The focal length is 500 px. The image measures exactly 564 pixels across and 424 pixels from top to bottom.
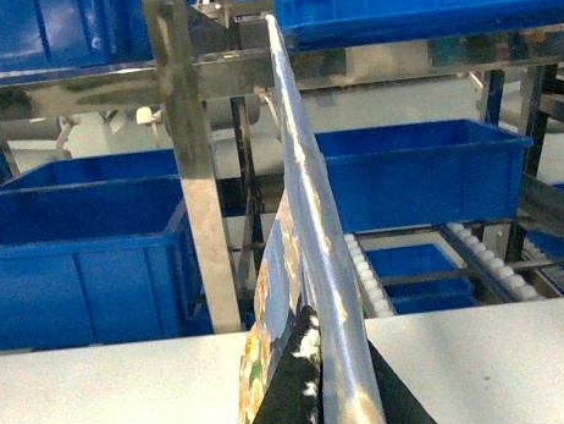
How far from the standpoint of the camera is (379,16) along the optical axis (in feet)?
1.46

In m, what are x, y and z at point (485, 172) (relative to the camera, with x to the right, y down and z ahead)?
(0.415, -0.080, 1.009)

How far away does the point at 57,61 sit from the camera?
0.74 meters

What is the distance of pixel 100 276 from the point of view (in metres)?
0.67

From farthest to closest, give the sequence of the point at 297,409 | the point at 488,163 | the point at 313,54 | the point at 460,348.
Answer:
1. the point at 488,163
2. the point at 460,348
3. the point at 313,54
4. the point at 297,409

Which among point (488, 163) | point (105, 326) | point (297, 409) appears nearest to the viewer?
point (297, 409)

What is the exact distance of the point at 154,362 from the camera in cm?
60.5

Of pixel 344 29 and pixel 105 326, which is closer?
pixel 344 29

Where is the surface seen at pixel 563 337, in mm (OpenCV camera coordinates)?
(334, 149, 584)

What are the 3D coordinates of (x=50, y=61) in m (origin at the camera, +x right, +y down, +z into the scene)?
(-0.350, -0.228, 0.742)

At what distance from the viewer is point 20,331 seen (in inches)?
27.77

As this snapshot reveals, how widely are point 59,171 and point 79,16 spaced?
66.5cm

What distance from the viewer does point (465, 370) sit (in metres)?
0.55

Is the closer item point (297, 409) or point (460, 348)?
point (297, 409)

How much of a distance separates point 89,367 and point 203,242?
222mm

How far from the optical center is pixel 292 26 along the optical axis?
0.46 m

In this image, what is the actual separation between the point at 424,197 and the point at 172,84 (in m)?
0.69

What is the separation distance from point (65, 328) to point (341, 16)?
1.846 feet

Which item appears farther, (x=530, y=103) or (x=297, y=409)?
(x=530, y=103)

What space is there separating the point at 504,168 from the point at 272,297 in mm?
979

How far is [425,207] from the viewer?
40.76 inches

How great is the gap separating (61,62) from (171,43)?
370mm

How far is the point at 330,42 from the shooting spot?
48.3 cm
